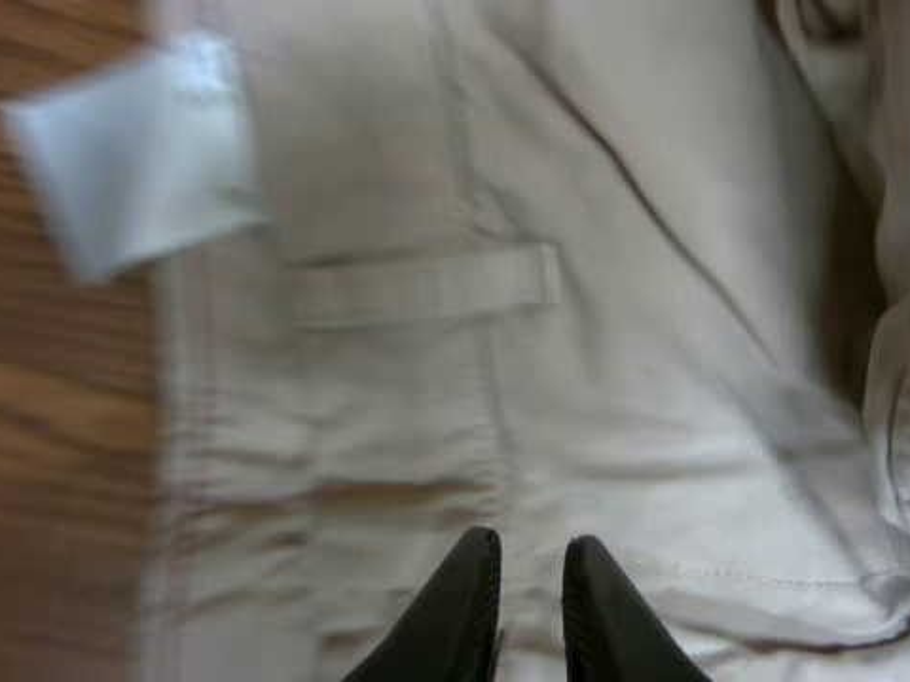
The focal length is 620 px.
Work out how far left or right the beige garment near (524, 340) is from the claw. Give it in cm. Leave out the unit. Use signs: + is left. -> +0.2
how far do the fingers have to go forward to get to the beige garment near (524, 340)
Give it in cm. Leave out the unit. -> 5.7
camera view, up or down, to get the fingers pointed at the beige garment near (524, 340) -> up
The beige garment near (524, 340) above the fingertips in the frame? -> yes
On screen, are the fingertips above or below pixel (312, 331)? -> below
